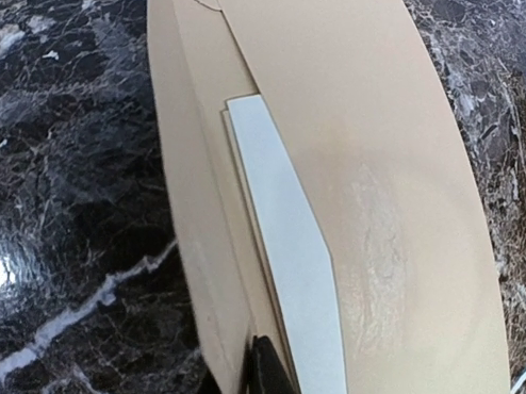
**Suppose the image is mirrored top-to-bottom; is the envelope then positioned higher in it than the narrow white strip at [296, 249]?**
No.

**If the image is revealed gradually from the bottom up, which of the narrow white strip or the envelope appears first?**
The narrow white strip.

